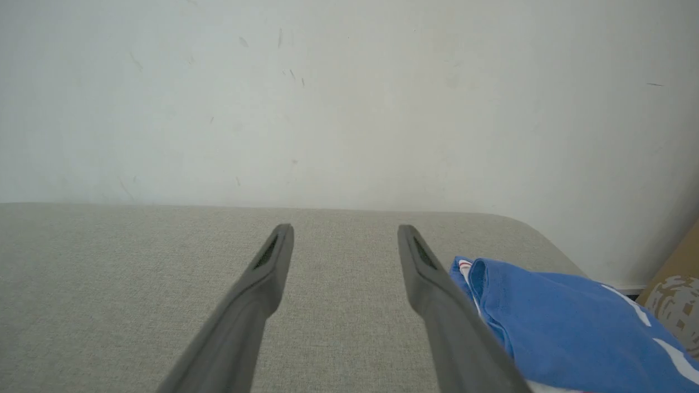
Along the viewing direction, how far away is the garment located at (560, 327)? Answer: about 22.7 cm
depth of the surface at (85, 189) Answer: about 61.4 cm
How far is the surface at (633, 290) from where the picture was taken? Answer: about 69.8 cm
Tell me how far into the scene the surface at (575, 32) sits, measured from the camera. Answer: about 43.3 cm
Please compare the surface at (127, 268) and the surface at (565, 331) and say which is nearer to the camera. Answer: the surface at (565, 331)
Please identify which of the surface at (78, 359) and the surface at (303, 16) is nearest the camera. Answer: the surface at (78, 359)
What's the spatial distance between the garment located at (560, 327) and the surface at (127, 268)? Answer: about 44.3 cm
